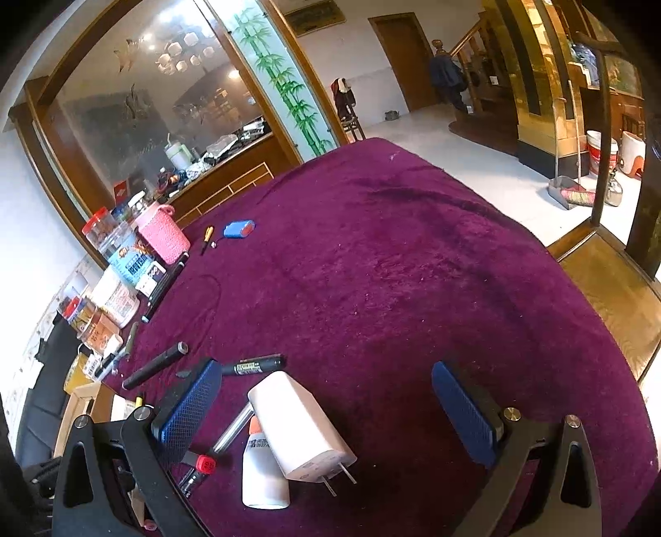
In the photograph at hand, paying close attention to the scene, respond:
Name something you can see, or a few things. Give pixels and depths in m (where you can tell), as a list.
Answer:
- purple tablecloth (393,269): 0.217 m
- orange cap (255,425)
- white plug adapter (301,425): 0.107 m

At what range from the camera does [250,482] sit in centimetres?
10.7

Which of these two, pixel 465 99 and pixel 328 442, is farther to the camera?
pixel 465 99

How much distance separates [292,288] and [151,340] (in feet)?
0.857

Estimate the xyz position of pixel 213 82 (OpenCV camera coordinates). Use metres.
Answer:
(-0.568, -1.024, 0.883)

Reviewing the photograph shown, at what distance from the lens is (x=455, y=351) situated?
141 mm

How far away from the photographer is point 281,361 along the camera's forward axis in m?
0.190

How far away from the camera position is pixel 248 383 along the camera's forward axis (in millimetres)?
194

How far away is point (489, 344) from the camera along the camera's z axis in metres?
0.132

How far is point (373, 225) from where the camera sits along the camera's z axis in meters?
0.276

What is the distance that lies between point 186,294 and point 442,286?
374 millimetres

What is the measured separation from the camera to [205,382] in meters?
0.091

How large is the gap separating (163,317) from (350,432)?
36.1 centimetres

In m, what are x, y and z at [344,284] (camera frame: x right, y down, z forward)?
(0.017, -0.001, 0.231)

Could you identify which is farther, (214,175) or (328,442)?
(214,175)

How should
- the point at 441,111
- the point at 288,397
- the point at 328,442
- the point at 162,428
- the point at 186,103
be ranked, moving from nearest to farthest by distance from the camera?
the point at 162,428
the point at 328,442
the point at 288,397
the point at 186,103
the point at 441,111

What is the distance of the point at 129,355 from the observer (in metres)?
0.324

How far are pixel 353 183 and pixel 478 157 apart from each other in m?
2.073
